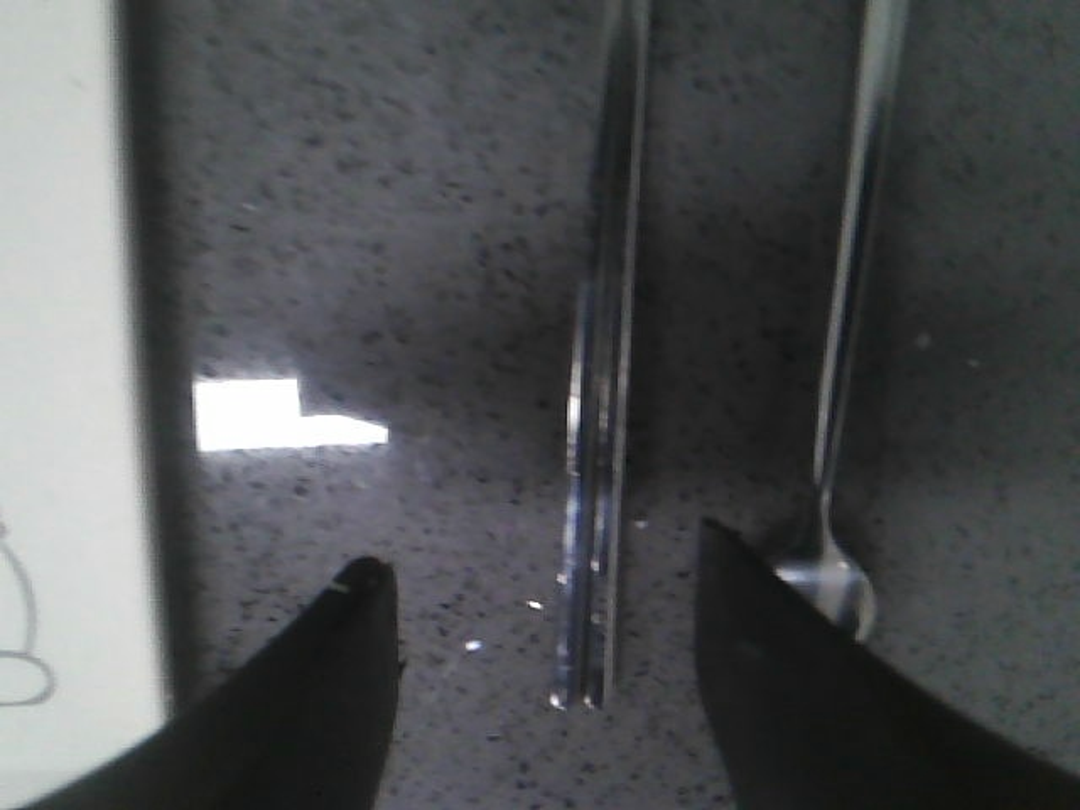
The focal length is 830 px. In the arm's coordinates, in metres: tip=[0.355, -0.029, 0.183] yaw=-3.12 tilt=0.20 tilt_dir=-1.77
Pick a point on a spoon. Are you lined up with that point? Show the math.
Spoon: at (815, 566)
Where the gripper would land: (538, 480)
Gap right in the picture ≈ 0.063 m
Gap up in the picture ≈ -0.022 m
Picture right, in the arm's axes = (cos(yaw), sin(yaw)) = (cos(-3.12), sin(-3.12)) = (-1.000, -0.022)
Picture up, in the arm's axes = (-sin(yaw), cos(yaw)) = (0.022, -1.000)
Move = gap right × picture right + gap up × picture up = 0.063 × (-1.000, -0.022) + (-0.022) × (0.022, -1.000) = (-0.063, 0.021) m
Goal = tip + move = (0.355, -0.029) + (-0.063, 0.021) = (0.292, -0.008) m
Distance to move = √((-0.063)² + 0.021²) = 0.066 m
Lined up (within 0.02 m)? 0.066 ≥ 0.02, so no
